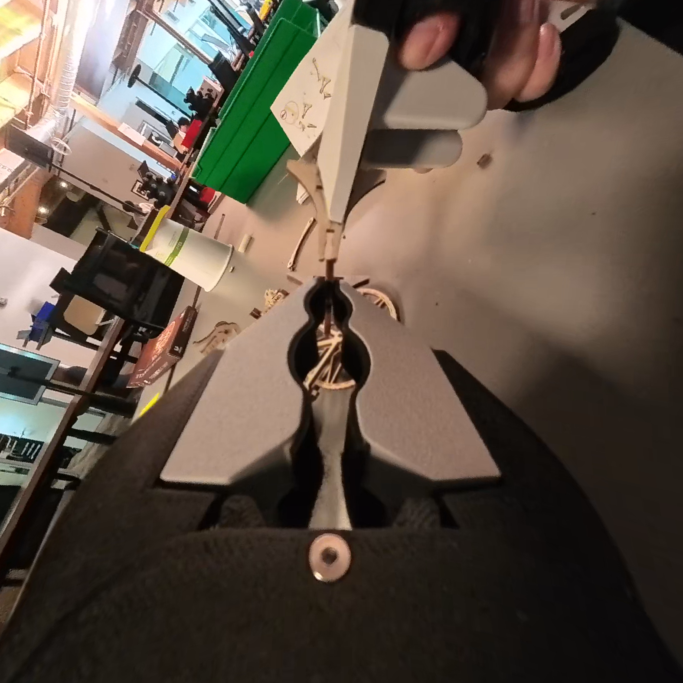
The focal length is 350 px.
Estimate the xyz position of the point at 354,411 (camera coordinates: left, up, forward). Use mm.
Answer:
(-3, -15, 80)

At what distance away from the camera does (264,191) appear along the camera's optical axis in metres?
0.560

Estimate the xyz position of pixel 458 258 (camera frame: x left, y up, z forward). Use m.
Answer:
(-0.060, 0.044, 0.179)

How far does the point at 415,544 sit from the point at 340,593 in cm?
1.3

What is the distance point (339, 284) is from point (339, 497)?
0.111 meters

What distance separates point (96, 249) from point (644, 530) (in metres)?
2.432

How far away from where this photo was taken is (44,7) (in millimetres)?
4224

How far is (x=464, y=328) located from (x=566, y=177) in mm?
77

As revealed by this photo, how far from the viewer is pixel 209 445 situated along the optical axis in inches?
2.80

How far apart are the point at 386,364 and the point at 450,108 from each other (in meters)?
0.109

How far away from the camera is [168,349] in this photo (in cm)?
52.7

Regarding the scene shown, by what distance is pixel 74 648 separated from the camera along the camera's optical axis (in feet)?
0.143

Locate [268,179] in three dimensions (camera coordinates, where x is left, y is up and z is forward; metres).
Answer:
(0.124, 0.276, 0.570)

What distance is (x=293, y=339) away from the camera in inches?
3.89

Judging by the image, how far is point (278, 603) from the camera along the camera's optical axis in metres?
0.048

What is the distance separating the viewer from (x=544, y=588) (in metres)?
0.050

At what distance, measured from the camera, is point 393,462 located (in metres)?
0.069

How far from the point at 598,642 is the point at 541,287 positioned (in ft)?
0.394
